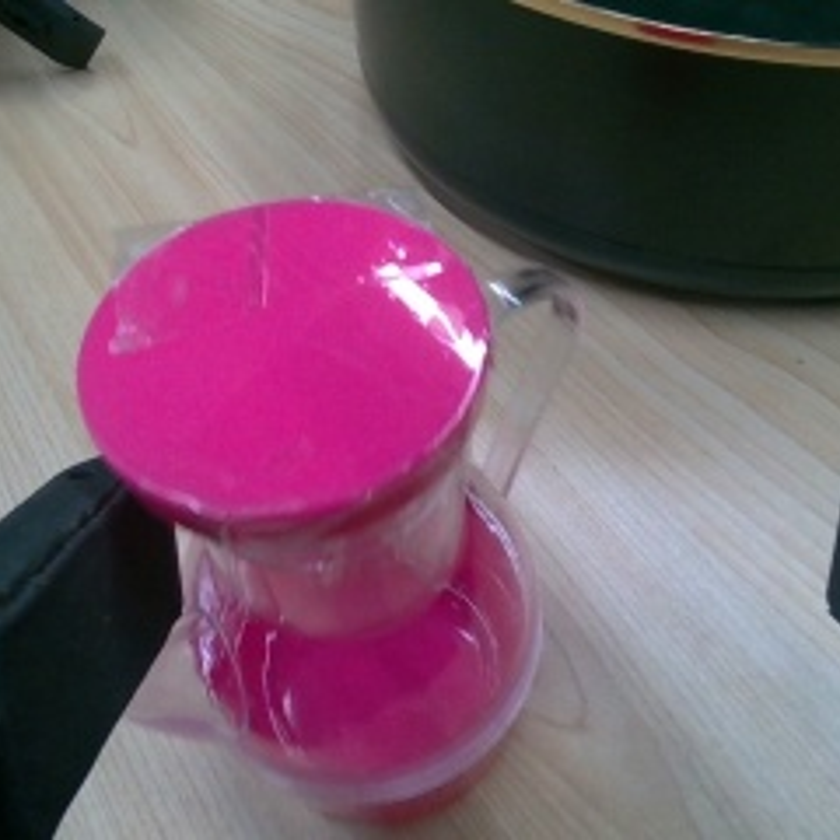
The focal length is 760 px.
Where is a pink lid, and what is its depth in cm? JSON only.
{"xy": [288, 337], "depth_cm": 7.5}
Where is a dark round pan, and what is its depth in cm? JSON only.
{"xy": [729, 148], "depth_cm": 18.1}
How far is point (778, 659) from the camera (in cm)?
17.4
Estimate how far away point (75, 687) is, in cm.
7.1
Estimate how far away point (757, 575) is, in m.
0.185
